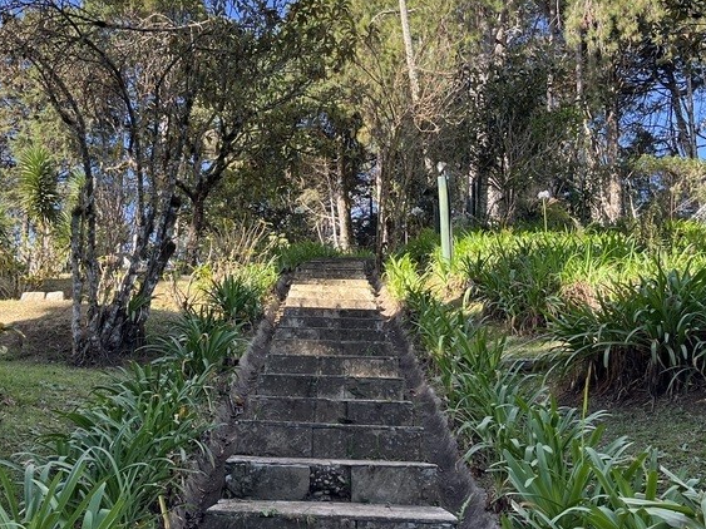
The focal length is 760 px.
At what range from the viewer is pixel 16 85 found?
5981 millimetres

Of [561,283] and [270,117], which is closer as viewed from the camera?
[561,283]

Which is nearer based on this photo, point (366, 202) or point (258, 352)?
point (258, 352)

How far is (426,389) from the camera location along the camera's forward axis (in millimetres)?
5004

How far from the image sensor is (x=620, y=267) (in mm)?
5691

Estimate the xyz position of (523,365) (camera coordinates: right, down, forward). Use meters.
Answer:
(1.04, 0.62, 4.80)

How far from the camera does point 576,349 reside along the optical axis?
176 inches

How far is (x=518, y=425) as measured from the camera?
3629 mm

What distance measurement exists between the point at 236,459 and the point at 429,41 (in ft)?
32.5

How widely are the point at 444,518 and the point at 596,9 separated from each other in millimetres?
16315

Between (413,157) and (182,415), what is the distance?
8.19 metres

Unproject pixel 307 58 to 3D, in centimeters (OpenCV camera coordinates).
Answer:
(-41, -185, 672)

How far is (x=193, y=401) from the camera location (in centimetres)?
398

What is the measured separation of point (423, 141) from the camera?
36.9 ft

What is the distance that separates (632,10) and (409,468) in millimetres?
15729

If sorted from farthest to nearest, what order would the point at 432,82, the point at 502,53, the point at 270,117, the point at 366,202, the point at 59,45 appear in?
the point at 366,202 → the point at 502,53 → the point at 432,82 → the point at 270,117 → the point at 59,45

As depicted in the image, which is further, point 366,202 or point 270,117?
point 366,202

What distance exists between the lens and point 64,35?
18.0ft

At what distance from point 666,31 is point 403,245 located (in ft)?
30.7

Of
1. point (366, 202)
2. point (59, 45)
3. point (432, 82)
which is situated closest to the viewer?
point (59, 45)

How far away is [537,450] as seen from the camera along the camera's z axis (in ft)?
9.29

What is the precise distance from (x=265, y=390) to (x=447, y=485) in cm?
142

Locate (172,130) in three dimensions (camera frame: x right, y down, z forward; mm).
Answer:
(-1465, -1084, 6067)
